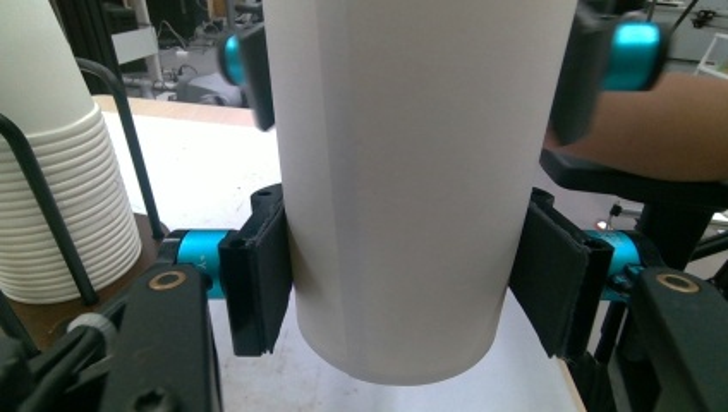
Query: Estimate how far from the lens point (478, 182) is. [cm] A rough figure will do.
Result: Approximately 7 cm.
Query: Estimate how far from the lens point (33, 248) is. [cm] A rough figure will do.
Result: About 19 cm from the camera.
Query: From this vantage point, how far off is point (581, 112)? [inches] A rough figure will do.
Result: The depth is 4 in.
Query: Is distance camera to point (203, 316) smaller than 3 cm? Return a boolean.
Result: false
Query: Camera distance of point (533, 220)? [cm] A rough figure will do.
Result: I'd estimate 9 cm.
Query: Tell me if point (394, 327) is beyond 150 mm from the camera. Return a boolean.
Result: false
